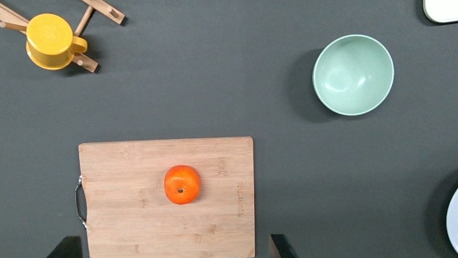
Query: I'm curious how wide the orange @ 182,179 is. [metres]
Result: About 0.062 m across.
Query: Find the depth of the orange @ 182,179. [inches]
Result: 21.8 in, roughly.
